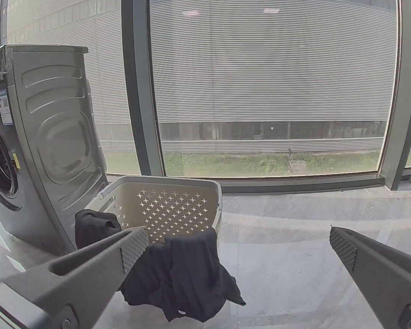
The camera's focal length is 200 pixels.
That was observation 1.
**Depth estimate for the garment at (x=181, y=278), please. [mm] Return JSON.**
{"answer_mm": 434}

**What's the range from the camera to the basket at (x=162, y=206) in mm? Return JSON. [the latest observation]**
{"answer_mm": 728}

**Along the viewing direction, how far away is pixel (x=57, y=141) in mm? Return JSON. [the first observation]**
{"answer_mm": 656}

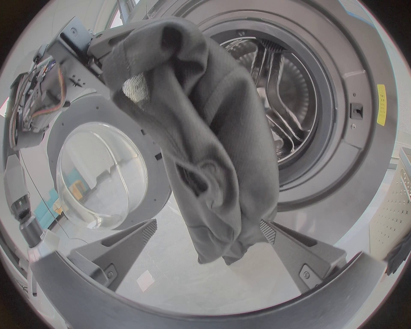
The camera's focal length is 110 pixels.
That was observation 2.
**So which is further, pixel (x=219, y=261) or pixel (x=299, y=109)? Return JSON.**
{"answer": "pixel (x=219, y=261)"}

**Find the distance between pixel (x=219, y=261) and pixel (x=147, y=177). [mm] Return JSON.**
{"answer_mm": 422}

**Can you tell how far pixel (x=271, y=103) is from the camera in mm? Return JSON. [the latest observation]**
{"answer_mm": 333}

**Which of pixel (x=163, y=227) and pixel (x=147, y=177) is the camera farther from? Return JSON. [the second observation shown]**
{"answer": "pixel (x=163, y=227)"}

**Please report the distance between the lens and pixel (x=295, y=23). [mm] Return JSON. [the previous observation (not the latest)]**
{"answer_mm": 731}

